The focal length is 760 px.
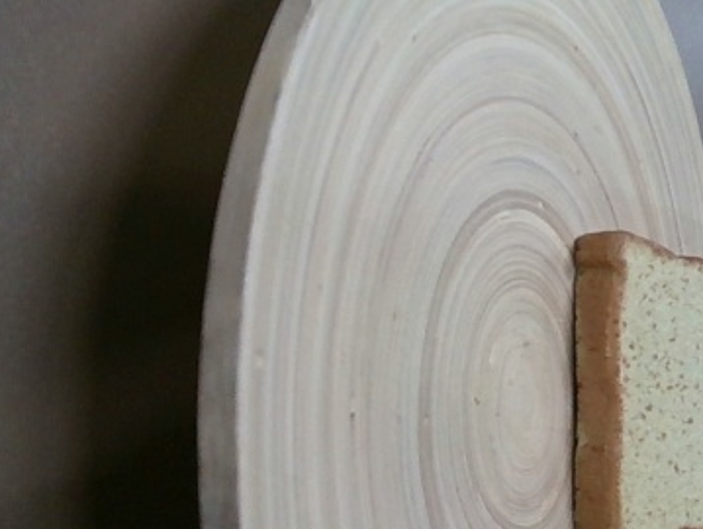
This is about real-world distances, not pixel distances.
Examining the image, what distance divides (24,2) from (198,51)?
0.035m

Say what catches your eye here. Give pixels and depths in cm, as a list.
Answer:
- bread (694, 394): 27.0 cm
- plate (400, 267): 17.3 cm

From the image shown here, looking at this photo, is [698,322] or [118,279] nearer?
[118,279]

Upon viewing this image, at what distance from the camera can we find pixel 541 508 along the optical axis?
9.12 inches

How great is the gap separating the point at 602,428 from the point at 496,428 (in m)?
0.055

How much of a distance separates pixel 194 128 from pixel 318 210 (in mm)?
37

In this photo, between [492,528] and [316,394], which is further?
[492,528]

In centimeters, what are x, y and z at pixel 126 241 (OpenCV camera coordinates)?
(-3.8, -0.3, 13.8)

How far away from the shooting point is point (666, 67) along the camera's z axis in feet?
0.931

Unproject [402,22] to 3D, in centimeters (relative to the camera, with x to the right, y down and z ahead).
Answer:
(1.1, -4.9, 16.1)

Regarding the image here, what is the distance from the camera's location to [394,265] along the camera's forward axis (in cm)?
17.1

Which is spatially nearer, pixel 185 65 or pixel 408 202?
pixel 185 65

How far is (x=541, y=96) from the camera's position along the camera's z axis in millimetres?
234

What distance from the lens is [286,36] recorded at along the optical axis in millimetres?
116

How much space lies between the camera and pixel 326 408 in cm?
13.6

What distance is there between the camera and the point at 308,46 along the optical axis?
0.117m

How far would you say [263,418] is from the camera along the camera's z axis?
0.106 metres

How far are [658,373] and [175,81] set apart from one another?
0.193m
